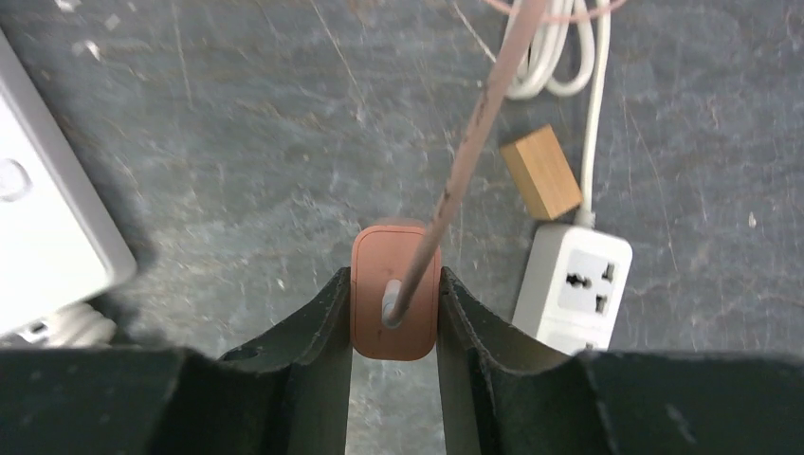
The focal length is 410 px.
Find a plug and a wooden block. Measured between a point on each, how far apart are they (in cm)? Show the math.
Plug: pixel (396, 289), depth ~ 12.6 cm
Wooden block: pixel (540, 171), depth ~ 23.7 cm
Difference across the image ~ 9.8 cm
Depth difference = 23.7 - 12.6 = 11.1 cm
Total distance = sqrt(difference across the image**2 + depth difference**2) = sqrt(9.8**2 + 11.1**2) = 14.8 cm
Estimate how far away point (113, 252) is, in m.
0.20
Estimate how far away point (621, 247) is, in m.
0.24
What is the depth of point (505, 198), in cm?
26.0
